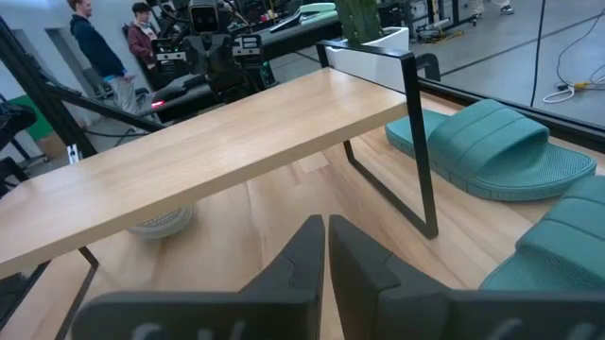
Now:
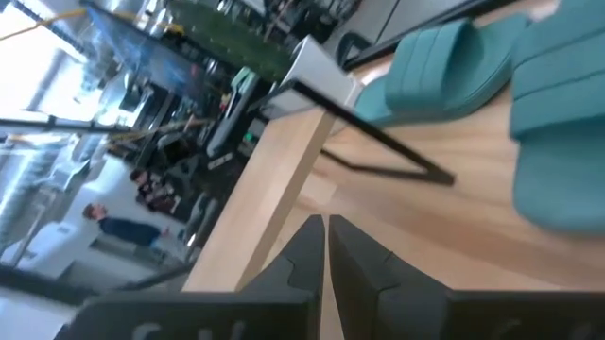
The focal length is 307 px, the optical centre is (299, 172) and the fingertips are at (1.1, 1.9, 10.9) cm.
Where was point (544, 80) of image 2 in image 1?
[586, 224]
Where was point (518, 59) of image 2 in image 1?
[577, 192]
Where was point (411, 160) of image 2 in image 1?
[422, 201]
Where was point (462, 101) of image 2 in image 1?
[489, 185]
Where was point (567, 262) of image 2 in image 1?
out of view
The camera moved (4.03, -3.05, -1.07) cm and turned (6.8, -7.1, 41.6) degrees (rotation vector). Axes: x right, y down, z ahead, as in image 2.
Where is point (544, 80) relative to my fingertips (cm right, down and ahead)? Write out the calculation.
In image 1: (586, 224)
Lens distortion: small
Without the rotation = (586, 224) rotated by (-6.8, 7.1, -41.6) degrees = (628, 23)
Shift in x = 628 - 544 = 84 px
Pixels from centre = 628 - 299 = 329 px
Depth = (focal length * move right - pixels from centre * move ahead) / shift = (307 * 4.03 - 329 * (-1.07)) / 84 = (1237.21 - (-352.03)) / 84 = 1589.24 / 84 = 18.9 cm
Right of the camera ~ 15.4 cm
Down from the camera ~ -5.7 cm
Offset = (right, down, depth) - fingertips = (15.4, -5.7, 18.9) - (1.1, 1.9, 10.9) = (14.3, -7.6, 8.0) cm
Would the fingertips close on that exact spot? no
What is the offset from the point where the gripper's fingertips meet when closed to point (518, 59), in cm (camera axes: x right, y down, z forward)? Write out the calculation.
In image 1: (577, 192)
Lens distortion: small
Without the rotation = (577, 192) rotated by (-6.8, 7.1, -41.6) degrees = (591, 7)
Shift in x = 591 - 518 = 73 px
Pixels from centre = 591 - 299 = 292 px
Depth = (focal length * move right - pixels from centre * move ahead) / shift = (307 * 4.03 - 292 * (-1.07)) / 73 = (1237.21 - (-312.44)) / 73 = 1549.65 / 73 = 21.2 cm
Right of the camera ~ 15.4 cm
Down from the camera ~ -8.0 cm
Offset = (right, down, depth) - fingertips = (15.4, -8.0, 21.2) - (1.1, 1.9, 10.9) = (14.3, -9.9, 10.3) cm
Would the fingertips close on that exact spot? no
